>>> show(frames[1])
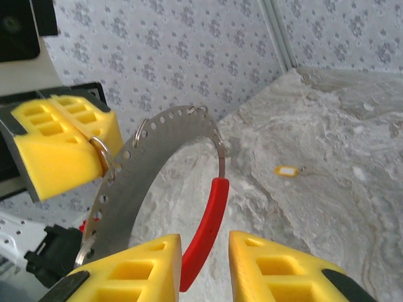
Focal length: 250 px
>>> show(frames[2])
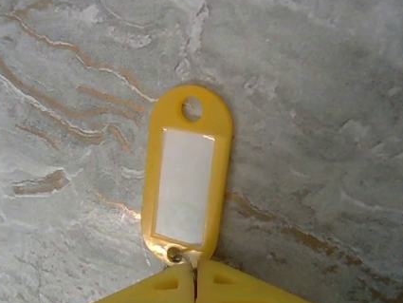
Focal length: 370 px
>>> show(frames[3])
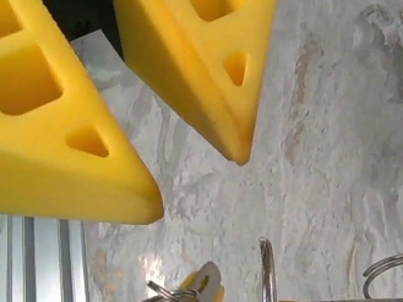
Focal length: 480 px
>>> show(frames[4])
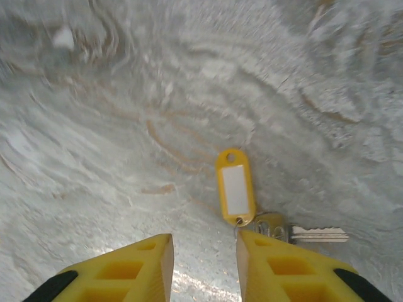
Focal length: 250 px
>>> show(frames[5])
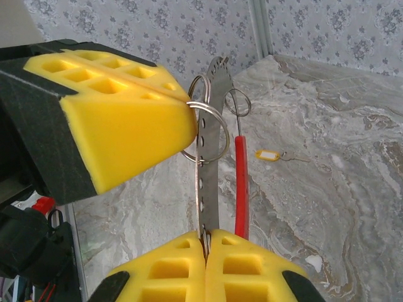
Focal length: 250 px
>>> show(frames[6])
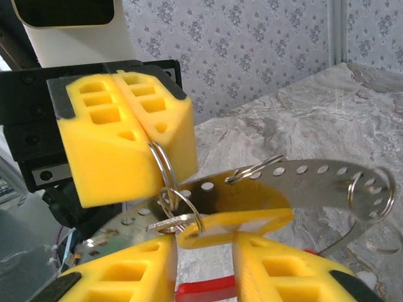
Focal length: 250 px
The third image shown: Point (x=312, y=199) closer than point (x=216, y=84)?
no
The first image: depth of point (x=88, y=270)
Roughly 65 millimetres from the viewpoint.
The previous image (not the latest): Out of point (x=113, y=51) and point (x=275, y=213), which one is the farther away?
Point (x=275, y=213).
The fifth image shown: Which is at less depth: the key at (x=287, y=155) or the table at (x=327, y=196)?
It's the table.
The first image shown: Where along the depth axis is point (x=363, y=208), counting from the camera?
It's roughly 343 millimetres from the lens.
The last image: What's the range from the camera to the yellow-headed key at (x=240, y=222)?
I'd estimate 86 millimetres.
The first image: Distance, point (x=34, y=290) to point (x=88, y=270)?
Close to 683 millimetres.
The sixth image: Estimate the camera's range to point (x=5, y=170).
656 millimetres, roughly.
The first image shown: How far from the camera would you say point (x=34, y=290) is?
I'd estimate 567 millimetres.
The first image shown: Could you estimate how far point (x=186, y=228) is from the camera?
About 485 millimetres.
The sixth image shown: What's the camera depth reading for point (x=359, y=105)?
553 millimetres, roughly.
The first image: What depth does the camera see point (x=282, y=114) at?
Depth: 619 millimetres.
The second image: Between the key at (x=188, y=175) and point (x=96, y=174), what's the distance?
Close to 30 millimetres.
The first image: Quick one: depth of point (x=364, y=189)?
Looks like 364 millimetres.
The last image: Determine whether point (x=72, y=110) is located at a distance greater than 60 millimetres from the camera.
yes
